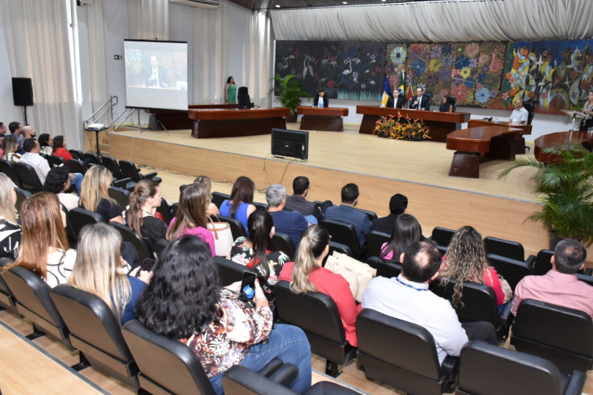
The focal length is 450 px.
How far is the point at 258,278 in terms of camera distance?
2.66 m

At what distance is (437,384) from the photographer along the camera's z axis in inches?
82.6

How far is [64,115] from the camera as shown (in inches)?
399

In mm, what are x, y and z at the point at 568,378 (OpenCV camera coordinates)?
(1283, 854, 2131)

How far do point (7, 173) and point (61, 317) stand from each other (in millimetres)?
4478

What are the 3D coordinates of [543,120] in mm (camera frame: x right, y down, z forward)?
(6157, -1915, 11266)

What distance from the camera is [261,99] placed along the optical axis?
14.9m

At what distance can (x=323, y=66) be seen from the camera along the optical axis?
1393 centimetres

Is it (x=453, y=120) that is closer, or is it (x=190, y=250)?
(x=190, y=250)

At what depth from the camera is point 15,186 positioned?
5.17 metres

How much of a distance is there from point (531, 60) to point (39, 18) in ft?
36.3

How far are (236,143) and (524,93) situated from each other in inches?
287

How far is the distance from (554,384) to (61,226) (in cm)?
244

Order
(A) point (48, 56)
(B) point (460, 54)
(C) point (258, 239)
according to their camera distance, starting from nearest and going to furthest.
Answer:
(C) point (258, 239), (A) point (48, 56), (B) point (460, 54)

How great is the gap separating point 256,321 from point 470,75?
11.7 metres

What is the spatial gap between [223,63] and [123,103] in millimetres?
3373

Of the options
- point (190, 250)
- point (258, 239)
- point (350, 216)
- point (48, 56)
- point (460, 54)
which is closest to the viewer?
point (190, 250)

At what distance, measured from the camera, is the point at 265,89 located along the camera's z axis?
14.9 meters

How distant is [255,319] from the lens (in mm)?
1825

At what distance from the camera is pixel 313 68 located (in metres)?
14.1

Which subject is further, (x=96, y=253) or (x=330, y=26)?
(x=330, y=26)

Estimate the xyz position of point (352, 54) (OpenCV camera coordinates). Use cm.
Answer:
(165, -424, 1341)

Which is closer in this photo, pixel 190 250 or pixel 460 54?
pixel 190 250
